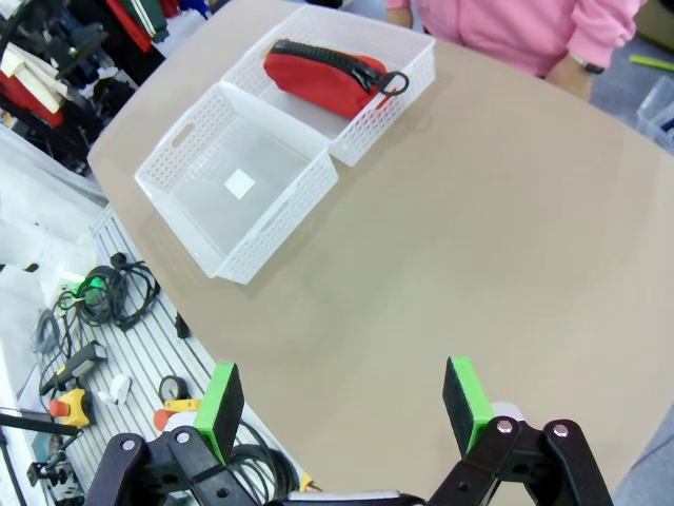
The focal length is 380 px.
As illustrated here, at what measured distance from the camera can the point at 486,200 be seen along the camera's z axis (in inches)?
16.78

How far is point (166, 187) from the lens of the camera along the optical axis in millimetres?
613

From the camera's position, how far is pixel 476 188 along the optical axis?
43.6 cm

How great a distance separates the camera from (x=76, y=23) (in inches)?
48.27

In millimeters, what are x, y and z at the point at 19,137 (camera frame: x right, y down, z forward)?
(-1760, -678, 1508)

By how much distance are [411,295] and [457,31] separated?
19.45 inches

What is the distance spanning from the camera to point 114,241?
2.807 feet

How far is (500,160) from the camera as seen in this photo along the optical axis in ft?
1.431

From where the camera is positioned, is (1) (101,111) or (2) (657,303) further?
(1) (101,111)

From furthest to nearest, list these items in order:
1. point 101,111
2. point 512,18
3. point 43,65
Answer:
point 101,111 > point 43,65 > point 512,18

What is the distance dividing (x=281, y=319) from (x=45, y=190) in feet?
5.688

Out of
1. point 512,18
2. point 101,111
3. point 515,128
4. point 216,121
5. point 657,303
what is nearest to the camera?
point 657,303

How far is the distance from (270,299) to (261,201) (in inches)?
5.85

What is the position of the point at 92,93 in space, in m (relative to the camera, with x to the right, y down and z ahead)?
(-2.292, -1.560, 2.819)

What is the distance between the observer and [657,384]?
11.28 inches

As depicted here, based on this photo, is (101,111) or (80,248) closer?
(80,248)

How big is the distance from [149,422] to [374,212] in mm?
588

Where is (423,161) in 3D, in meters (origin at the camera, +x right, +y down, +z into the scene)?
(0.111, -0.126, 0.473)

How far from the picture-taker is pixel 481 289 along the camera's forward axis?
1.297 feet

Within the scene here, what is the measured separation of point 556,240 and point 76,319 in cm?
100.1

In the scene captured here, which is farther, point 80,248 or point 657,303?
point 80,248

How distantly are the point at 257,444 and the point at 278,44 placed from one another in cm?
61.0

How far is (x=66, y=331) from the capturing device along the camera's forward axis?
75.7 cm
